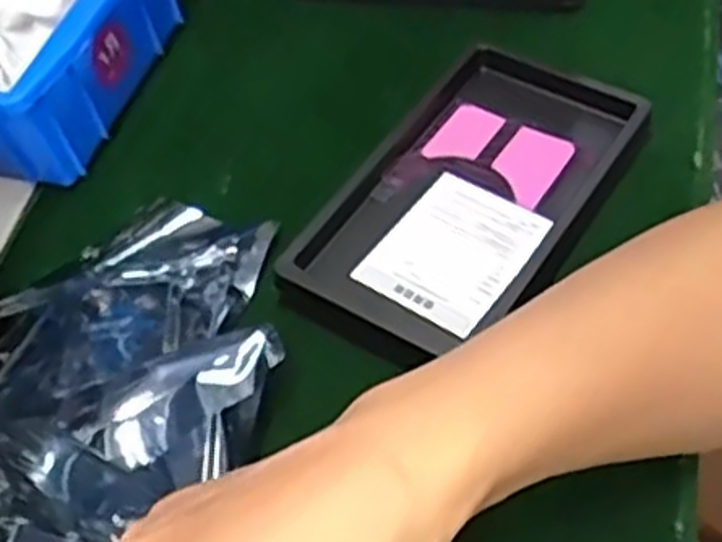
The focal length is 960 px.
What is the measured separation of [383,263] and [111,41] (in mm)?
175

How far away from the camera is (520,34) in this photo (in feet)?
1.59

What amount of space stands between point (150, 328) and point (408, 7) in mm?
222

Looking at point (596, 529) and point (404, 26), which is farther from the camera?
point (404, 26)

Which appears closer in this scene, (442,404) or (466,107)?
(442,404)

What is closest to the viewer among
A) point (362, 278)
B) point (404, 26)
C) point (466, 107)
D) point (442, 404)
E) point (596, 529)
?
point (442, 404)

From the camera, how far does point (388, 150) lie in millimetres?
426

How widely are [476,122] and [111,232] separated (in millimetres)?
172

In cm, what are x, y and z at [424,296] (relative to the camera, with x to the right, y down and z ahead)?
(2.5, 1.0, 38.0)

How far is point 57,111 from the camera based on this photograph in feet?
1.40

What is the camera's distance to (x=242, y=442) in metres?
0.35

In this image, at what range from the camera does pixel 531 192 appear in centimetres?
44.0

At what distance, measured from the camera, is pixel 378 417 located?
260 millimetres

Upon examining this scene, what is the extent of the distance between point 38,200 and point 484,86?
0.21 meters

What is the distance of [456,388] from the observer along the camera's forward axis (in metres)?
0.27

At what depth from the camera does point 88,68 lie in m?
0.44

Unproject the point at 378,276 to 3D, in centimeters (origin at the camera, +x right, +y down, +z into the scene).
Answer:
(0.8, 0.2, 38.9)

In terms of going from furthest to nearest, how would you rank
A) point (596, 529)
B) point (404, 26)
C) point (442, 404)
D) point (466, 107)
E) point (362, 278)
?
point (404, 26), point (466, 107), point (362, 278), point (596, 529), point (442, 404)

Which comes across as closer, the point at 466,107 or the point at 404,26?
the point at 466,107

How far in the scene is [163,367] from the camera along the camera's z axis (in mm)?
358

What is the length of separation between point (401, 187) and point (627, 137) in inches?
3.98

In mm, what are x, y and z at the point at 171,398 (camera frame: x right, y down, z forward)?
(-67, 45, 343)

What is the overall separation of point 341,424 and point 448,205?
16.8 cm
